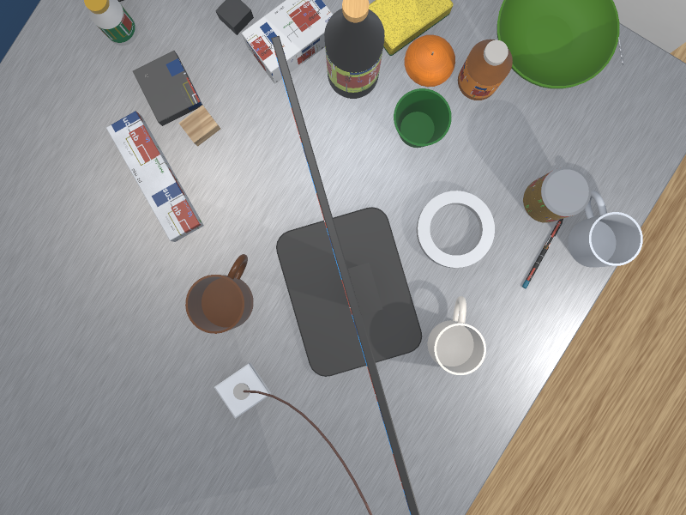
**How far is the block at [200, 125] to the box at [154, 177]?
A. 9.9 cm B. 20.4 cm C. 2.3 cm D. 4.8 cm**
A.

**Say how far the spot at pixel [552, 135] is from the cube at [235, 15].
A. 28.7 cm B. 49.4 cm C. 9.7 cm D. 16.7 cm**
B.

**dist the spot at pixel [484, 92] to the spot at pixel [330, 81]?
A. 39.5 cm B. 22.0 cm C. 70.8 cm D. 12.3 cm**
B.

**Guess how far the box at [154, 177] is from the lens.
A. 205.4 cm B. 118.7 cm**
B.

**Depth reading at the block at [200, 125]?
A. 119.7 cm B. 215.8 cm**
A.

